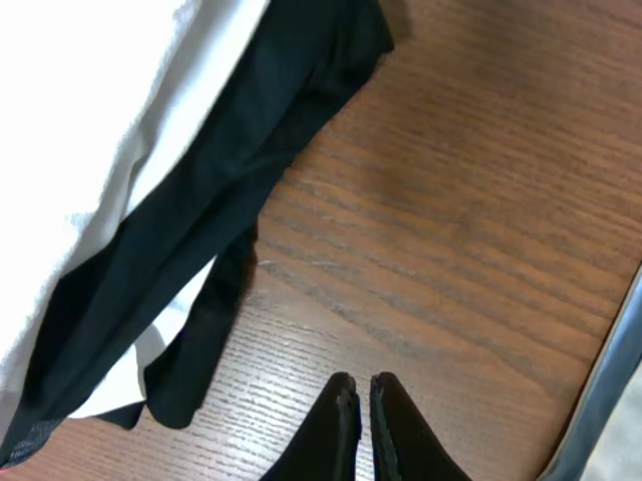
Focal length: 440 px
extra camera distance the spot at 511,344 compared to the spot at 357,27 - 5.2cm
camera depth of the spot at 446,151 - 21.3cm
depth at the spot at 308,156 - 22.1cm
